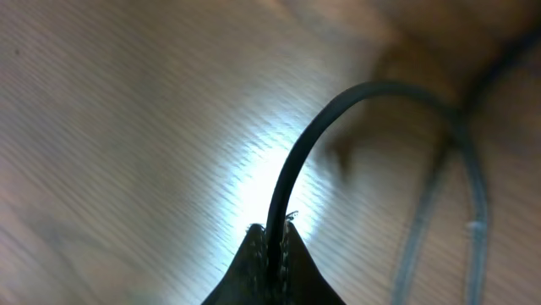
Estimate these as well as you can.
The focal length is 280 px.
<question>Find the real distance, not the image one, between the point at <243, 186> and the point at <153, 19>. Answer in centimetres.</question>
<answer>9.0 cm</answer>
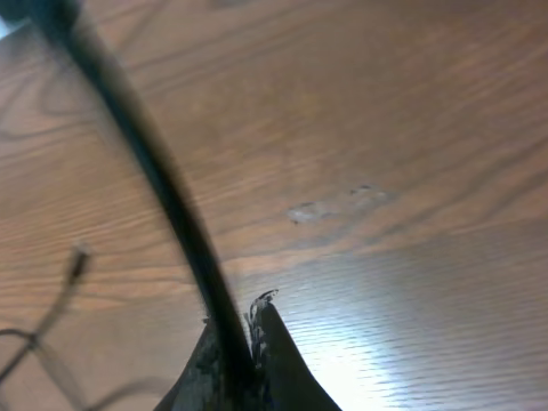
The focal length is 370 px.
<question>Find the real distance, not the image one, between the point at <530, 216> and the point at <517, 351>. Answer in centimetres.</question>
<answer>10.0 cm</answer>
